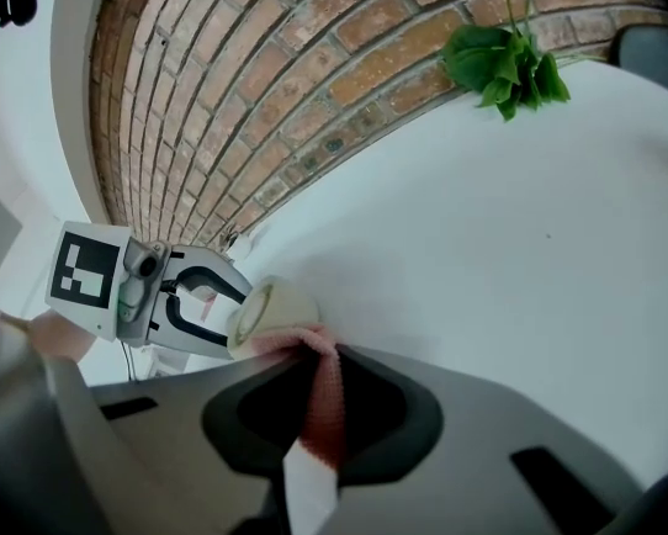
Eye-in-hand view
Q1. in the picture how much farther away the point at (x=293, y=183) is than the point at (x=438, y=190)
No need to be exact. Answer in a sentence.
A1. Seen from the camera, the point at (x=293, y=183) lies further off than the point at (x=438, y=190) by about 243mm.

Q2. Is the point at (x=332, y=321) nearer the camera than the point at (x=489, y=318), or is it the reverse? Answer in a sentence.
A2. Between the point at (x=332, y=321) and the point at (x=489, y=318), the one more in the foreground is the point at (x=489, y=318).

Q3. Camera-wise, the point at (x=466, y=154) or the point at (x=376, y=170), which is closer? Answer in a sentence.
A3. Of the two, the point at (x=466, y=154) and the point at (x=376, y=170), the one nearest the camera is the point at (x=466, y=154).

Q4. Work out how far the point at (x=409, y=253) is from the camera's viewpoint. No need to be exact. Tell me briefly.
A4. The point at (x=409, y=253) appears at a camera distance of 124mm.

